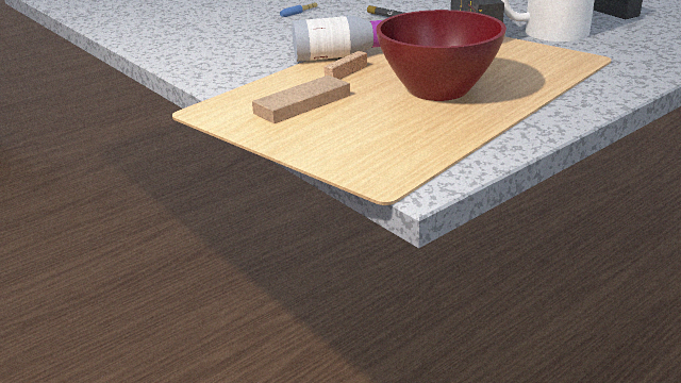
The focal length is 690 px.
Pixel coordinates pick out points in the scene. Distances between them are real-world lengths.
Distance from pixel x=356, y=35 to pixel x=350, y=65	4.7 centimeters
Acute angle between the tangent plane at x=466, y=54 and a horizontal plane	76 deg
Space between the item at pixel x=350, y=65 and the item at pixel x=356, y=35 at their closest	1.1 centimeters
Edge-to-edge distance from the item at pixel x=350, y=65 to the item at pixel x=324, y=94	1.4 centimeters
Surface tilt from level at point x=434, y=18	77 deg
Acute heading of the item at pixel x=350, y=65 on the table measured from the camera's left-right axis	50 deg
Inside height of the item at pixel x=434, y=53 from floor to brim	5.9 centimeters
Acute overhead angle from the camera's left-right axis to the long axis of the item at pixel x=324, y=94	41 deg
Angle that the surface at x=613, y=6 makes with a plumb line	0 deg
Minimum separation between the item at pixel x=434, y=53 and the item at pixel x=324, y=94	4.3 centimeters
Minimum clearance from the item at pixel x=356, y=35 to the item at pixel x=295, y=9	16.8 centimeters
